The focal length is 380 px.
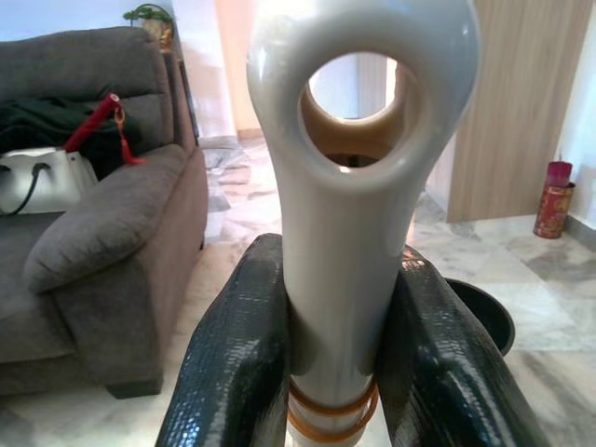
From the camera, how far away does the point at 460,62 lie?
6.4 centimetres

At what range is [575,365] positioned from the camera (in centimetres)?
96.7

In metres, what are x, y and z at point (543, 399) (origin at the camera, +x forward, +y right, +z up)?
(0.891, 0.569, -0.417)

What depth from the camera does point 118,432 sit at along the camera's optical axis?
2.894 feet

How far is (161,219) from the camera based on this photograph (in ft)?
2.947

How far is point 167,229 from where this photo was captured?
929mm

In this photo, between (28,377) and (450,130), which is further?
(28,377)

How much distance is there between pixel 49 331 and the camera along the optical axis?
817mm

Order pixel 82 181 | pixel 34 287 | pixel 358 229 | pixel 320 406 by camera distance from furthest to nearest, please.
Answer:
pixel 82 181, pixel 34 287, pixel 320 406, pixel 358 229

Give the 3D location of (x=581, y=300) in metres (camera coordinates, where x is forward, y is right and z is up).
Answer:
(1.178, 0.873, -0.242)

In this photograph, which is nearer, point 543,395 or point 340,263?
point 340,263

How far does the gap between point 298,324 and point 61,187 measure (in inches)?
43.84

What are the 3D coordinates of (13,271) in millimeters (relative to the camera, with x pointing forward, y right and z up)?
(818, -629, -106)

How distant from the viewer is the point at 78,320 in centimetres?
82.0

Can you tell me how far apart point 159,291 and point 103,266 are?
13.4 cm

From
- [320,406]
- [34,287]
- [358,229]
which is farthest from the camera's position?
[34,287]

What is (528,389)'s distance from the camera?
91.4cm

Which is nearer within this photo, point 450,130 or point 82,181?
point 450,130

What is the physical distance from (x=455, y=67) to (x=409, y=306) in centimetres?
4.1

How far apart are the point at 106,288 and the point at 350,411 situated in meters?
0.841

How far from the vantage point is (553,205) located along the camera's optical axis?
1433 mm

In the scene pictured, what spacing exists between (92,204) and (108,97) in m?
0.317

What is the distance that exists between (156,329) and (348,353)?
888 mm
